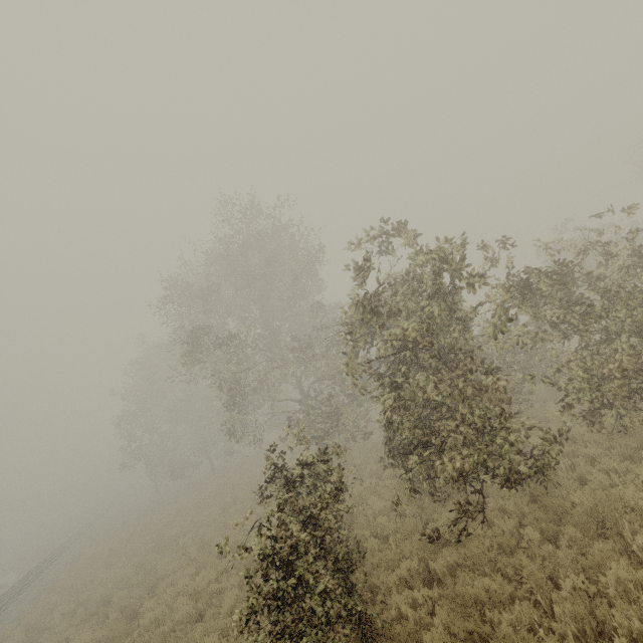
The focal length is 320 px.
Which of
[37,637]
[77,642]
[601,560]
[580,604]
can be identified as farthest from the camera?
[37,637]

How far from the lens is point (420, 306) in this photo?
24.2 feet

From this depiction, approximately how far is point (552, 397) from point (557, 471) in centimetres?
571

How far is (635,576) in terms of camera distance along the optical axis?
15.4ft

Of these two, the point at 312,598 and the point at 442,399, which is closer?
the point at 312,598

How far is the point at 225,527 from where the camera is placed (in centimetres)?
1647

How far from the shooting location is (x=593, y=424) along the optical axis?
7.95 metres

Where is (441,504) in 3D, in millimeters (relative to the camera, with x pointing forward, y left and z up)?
(9305, -3475, -5307)

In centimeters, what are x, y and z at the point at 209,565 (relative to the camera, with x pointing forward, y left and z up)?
(1225, 427, -928)

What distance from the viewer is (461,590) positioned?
559 centimetres

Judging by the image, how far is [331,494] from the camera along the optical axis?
6.18 metres

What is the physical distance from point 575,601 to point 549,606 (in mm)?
639

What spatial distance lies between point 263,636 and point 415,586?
405 cm

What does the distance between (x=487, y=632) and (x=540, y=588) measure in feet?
4.82

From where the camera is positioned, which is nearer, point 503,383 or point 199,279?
point 503,383

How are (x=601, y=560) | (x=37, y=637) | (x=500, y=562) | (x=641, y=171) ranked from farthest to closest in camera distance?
(x=641, y=171), (x=37, y=637), (x=500, y=562), (x=601, y=560)

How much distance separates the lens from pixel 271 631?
15.9ft

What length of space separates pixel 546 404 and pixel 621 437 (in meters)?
5.44

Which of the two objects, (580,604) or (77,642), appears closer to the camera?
(580,604)

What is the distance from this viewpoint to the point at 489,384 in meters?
5.96

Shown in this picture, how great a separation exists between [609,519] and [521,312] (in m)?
4.27

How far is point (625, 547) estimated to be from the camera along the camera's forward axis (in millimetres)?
5824

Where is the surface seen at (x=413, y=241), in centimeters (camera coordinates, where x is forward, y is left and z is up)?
(751, -215, 187)
